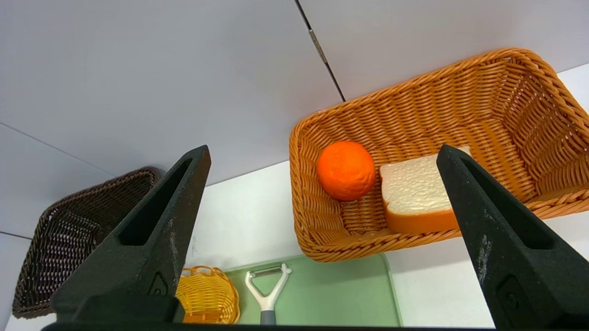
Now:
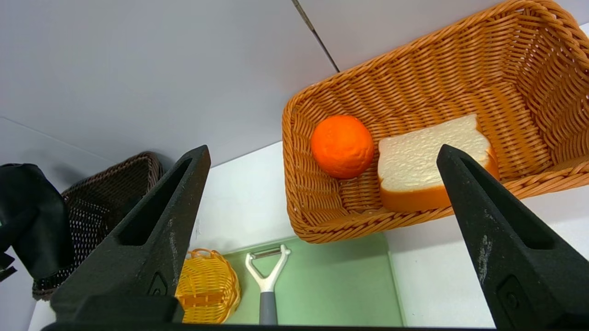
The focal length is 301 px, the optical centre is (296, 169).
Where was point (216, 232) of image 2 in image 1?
[213, 250]
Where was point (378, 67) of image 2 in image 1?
[382, 99]
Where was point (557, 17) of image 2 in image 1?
[539, 67]
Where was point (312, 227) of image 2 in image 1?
[319, 246]
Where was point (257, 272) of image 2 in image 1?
[257, 290]
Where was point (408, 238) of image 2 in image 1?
[406, 260]
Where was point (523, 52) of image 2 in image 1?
[509, 94]
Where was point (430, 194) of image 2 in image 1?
[434, 218]
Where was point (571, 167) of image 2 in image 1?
[557, 198]
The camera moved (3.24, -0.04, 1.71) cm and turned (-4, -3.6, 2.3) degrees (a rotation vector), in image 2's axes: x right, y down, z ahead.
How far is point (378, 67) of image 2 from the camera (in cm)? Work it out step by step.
Match in image 1: (382, 99)
Lens distortion: small
With the camera's turn undone = (382, 99) rotated by (4, 3.6, -2.3) degrees = (401, 71)
Shift in x = 401 - 378 = 23 px
Pixels from centre = 401 - 296 = 105 px
Depth = (focal length * move right - pixels from centre * move ahead) / shift = (301 * 3.24 - 105 * 1.71) / 23 = (975.24 - 179.55) / 23 = 795.69 / 23 = 34.6 cm
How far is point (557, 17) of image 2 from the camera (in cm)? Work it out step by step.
Match in image 1: (539, 67)
Lens distortion: small
With the camera's turn undone = (539, 67) rotated by (4, 3.6, -2.3) degrees = (575, 25)
Shift in x = 575 - 557 = 18 px
Pixels from centre = 575 - 296 = 279 px
Depth = (focal length * move right - pixels from centre * move ahead) / shift = (301 * 3.24 - 279 * 1.71) / 18 = (975.24 - 477.09) / 18 = 498.15 / 18 = 27.7 cm
